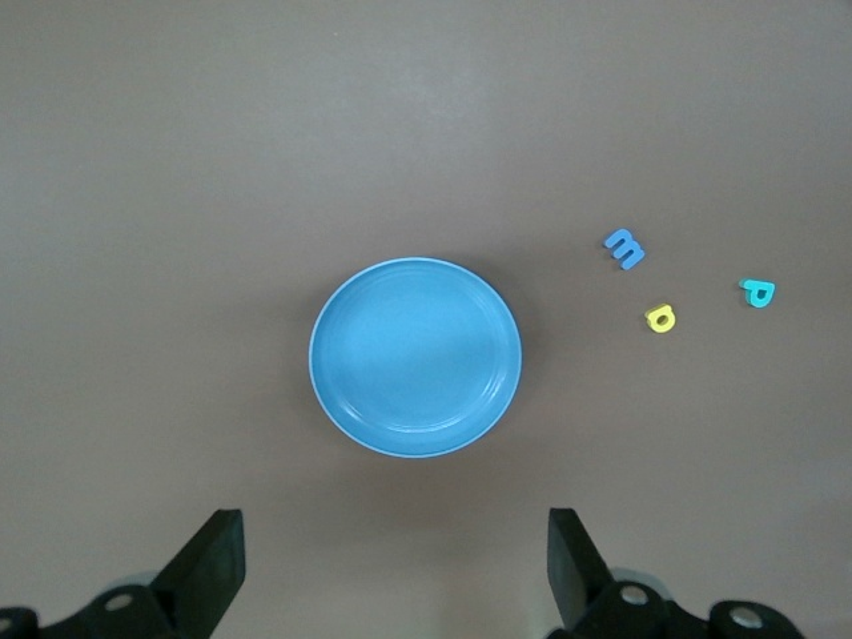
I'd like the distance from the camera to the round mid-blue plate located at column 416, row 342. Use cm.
49.5 cm or so.
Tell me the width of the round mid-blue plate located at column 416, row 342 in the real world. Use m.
Just about 0.196 m.
